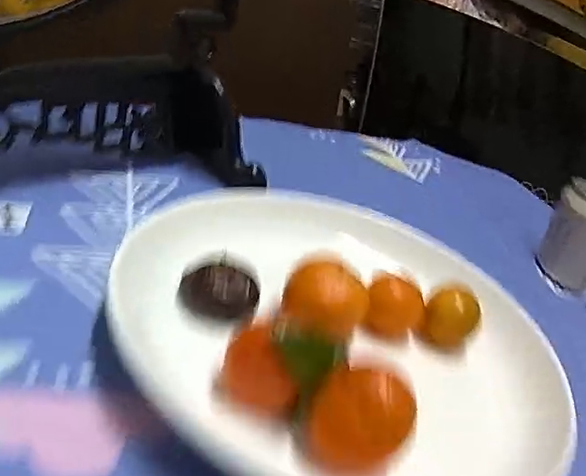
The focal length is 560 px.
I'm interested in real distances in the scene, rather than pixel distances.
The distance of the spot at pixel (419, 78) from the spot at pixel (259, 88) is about 33.2 cm.
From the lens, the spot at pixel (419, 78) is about 111.5 cm away.
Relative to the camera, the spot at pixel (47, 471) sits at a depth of 18.4 cm.
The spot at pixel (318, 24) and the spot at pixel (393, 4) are 16.5 cm apart.
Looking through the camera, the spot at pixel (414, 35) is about 107.5 cm away.
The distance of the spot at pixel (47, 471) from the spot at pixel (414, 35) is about 108.3 cm.
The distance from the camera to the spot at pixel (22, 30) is 31.5 cm.
